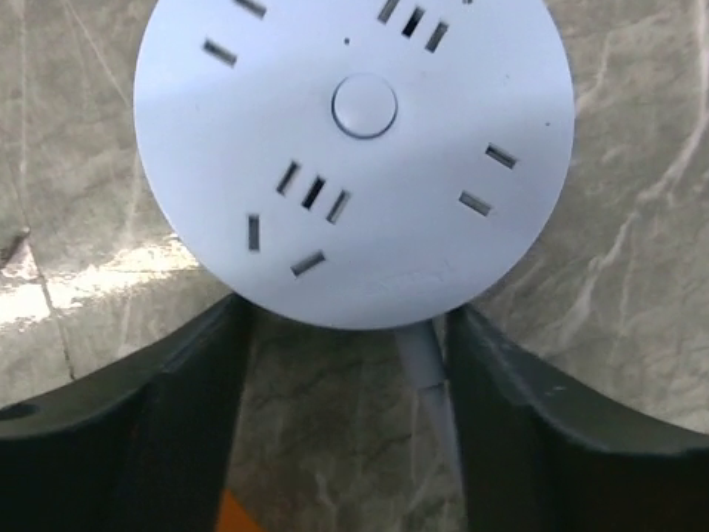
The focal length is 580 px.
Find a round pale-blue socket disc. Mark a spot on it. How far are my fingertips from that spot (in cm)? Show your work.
Where the fingertips would meet: pixel (348, 310), depth ≈ 14.9 cm
Round pale-blue socket disc: pixel (351, 104), depth ≈ 11.4 cm
Ahead = object depth − fingertip depth = 11.4 − 14.9 = -3.5 cm
Right of the fingertips ≈ 0.2 cm
Down from the fingertips ≈ -4.4 cm
Total distance = √(ahead² + right² + down²) = √((-3.5)² + 0.2² + (-4.4)²) = 5.6 cm
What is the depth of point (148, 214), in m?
0.15
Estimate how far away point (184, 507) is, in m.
0.10
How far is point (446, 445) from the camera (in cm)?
15.7
